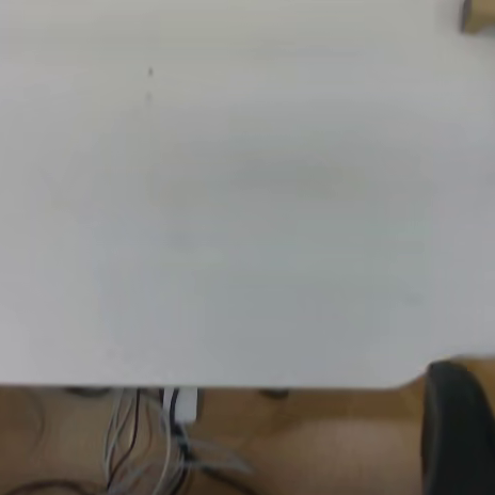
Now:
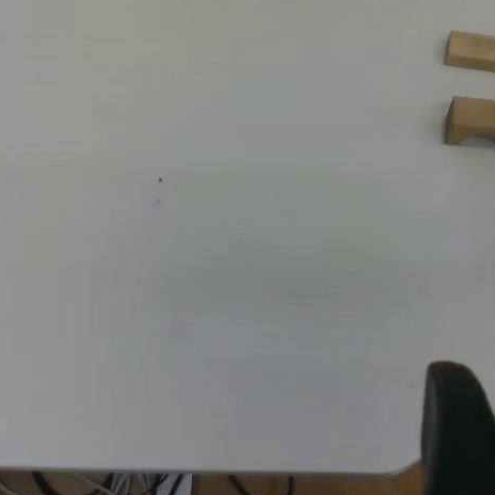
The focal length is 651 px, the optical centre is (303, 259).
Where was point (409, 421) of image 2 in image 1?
[410, 337]
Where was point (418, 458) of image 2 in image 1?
[418, 373]
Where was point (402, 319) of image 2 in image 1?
[407, 230]
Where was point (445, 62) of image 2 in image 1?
out of view
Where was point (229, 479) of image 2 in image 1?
hidden
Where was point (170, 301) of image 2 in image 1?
[160, 210]
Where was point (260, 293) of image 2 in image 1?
[257, 203]
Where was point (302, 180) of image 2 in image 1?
[302, 75]
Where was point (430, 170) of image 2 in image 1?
[443, 63]
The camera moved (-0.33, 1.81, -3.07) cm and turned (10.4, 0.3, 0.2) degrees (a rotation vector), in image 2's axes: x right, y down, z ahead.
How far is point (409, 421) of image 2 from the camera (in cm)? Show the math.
Match in image 1: (410, 337)
Lens distortion: small
With the camera's turn undone = (410, 337) rotated by (-10.4, -0.3, -0.2) degrees = (411, 460)
Disparity in y = 460 - 421 = 39 px
Pixels from centre = 460 - 259 = 201 px
Depth = (focal length · move down - pixels from centre · move ahead) / disparity = (651 · 1.81 - 201 · (-3.07)) / 39 = (1178.31 - (-617.07)) / 39 = 1795.38 / 39 = 46.0 cm
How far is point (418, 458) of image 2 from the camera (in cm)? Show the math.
Match in image 1: (418, 373)
Lens distortion: small
With the camera's turn undone = (418, 373) rotated by (-10.4, -0.3, -0.2) degrees = (421, 500)
Disparity in y = 500 - 458 = 42 px
Pixels from centre = 500 - 259 = 241 px
Depth = (focal length · move down - pixels from centre · move ahead) / disparity = (651 · 1.81 - 241 · (-3.07)) / 42 = (1178.31 - (-739.87)) / 42 = 1918.18 / 42 = 45.7 cm
